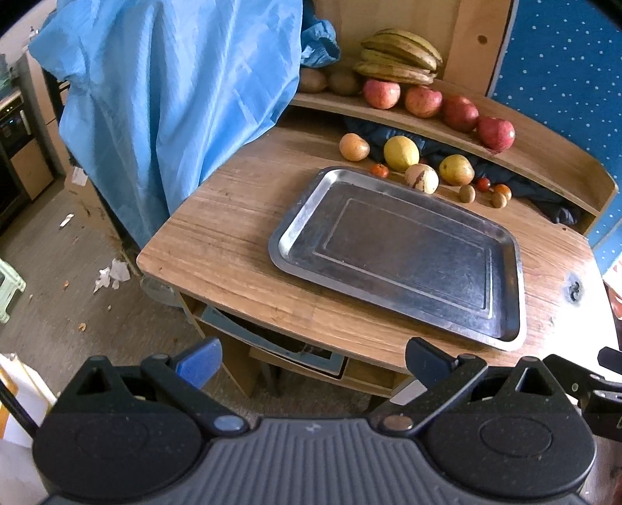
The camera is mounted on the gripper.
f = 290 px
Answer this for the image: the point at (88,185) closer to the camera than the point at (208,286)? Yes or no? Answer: No.
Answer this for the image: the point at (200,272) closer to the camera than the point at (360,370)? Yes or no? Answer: Yes.
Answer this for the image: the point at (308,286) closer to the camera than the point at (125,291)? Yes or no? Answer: Yes.
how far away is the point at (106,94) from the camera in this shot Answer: 28.0 cm.
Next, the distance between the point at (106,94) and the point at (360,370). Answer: 55.0 cm.
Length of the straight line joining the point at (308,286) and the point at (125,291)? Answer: 115.2 cm.
